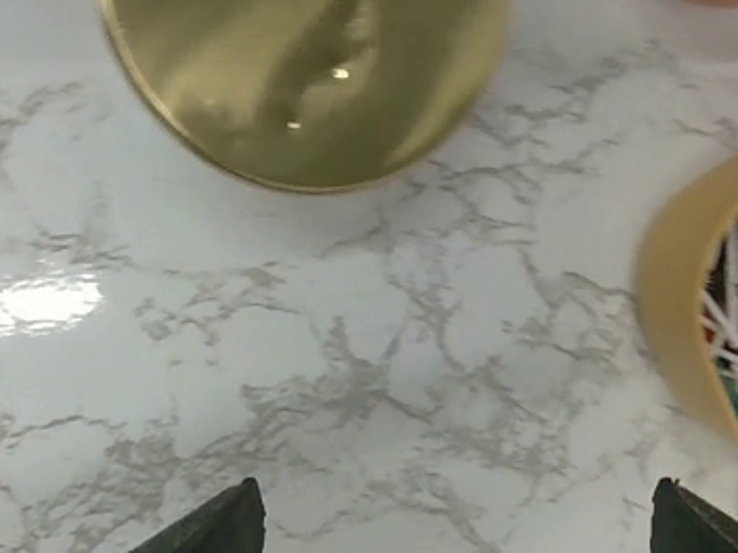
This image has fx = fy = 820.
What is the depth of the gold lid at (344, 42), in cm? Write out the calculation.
Physical size ≈ 7.9 cm
Edges: (112, 42), (502, 42)
Size in pixels = 502 - 112 = 390 px
Distance = focal length × physical size / size in pixels = 820 × 7.9 / 390 = 16.6 cm
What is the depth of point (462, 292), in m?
0.262
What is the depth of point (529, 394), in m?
0.280
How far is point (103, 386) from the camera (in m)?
0.235
